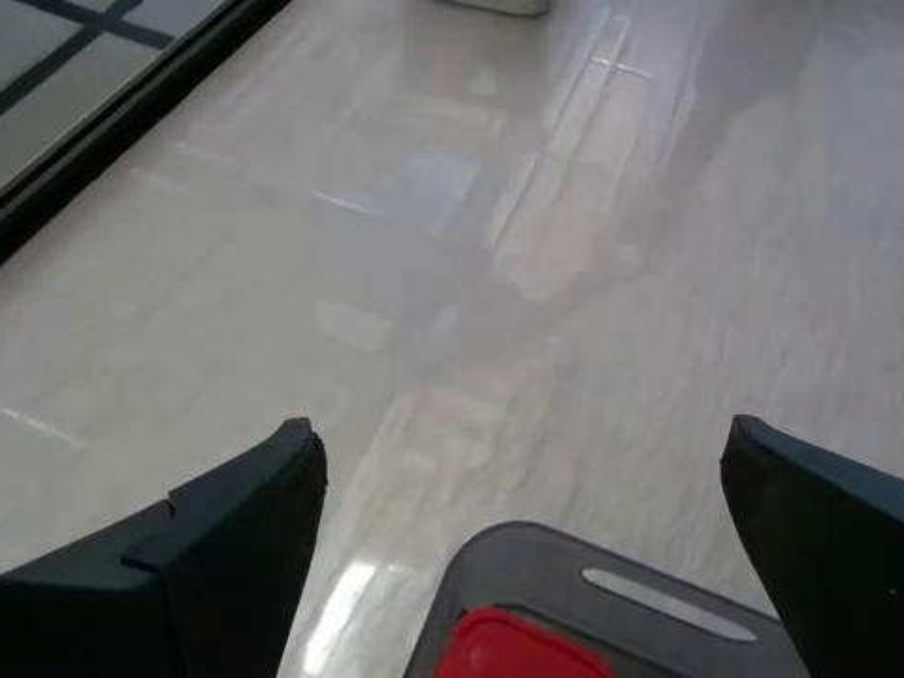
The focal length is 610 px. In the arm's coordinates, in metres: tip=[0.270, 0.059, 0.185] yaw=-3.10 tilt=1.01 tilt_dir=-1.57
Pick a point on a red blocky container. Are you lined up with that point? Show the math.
Red blocky container: at (507, 646)
Going straight down, the gripper lands at: (485, 604)
Error right in the picture: about 0.006 m
Error up in the picture: about -0.012 m
Picture right, in the arm's axes = (cos(yaw), sin(yaw)) = (cos(-3.10), sin(-3.10)) = (-0.999, -0.042)
Picture up, in the arm's axes = (-sin(yaw), cos(yaw)) = (0.042, -0.999)
Move = error right * picture right + error up * picture up = 0.006 * (-0.999, -0.042) + (-0.012) * (0.042, -0.999) = (-0.006, 0.012) m
Target = tip + move = (0.270, 0.059) + (-0.006, 0.012) = (0.264, 0.071) m
Distance to move = sqrt((-0.006)^2 + 0.012^2) = 0.013 m
Lined up (within 0.02 m)? 0.013 < 0.02, so yes
